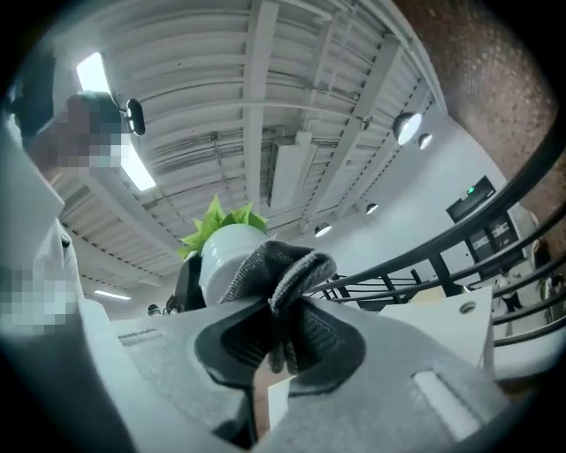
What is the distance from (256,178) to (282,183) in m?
0.504

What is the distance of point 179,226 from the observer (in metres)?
2.286

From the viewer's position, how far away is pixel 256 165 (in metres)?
1.735

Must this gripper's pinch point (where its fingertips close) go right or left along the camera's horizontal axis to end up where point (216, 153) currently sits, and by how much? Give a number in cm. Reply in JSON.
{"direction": "left", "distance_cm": 92.2}

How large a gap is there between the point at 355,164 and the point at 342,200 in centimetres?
199.8

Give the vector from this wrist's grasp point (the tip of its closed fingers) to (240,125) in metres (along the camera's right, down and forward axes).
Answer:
(-0.551, -1.359, 1.297)

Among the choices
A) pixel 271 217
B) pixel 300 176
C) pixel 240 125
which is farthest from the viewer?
pixel 271 217

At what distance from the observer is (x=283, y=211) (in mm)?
3809

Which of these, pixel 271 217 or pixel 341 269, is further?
pixel 341 269

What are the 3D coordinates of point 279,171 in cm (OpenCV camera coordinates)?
(-8.0, -88.3, 197.5)

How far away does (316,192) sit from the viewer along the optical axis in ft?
11.857

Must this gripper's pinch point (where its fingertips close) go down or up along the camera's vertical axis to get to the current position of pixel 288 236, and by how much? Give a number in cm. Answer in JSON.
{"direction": "down", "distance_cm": 25.8}

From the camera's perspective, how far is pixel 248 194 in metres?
2.394

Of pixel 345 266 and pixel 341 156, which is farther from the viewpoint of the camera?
pixel 345 266

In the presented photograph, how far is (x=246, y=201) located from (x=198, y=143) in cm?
149.5

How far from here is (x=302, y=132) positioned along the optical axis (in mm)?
1517

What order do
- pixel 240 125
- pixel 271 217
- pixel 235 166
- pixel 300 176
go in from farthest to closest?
pixel 271 217
pixel 300 176
pixel 235 166
pixel 240 125

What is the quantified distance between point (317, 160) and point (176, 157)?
2.510 metres

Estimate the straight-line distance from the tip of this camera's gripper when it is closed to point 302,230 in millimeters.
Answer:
4909

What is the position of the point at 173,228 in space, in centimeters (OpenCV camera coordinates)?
(-222.6, 0.9, 225.1)

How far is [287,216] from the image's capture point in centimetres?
414.6

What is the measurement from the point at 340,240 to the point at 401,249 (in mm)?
2763

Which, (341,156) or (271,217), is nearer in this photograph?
(341,156)

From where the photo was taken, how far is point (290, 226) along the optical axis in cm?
490.2

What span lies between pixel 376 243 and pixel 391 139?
171.71 inches

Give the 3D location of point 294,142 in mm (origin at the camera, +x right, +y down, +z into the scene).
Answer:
(151, -1213, 1688)

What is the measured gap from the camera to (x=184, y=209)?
6.776 feet
